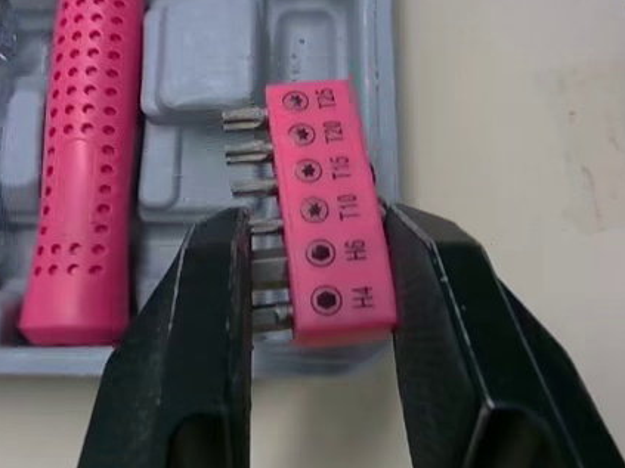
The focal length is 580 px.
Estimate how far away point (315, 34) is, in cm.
14.1
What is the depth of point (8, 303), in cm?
12.3
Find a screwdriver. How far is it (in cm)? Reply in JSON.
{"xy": [76, 303], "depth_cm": 11.8}
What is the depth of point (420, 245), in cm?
7.8
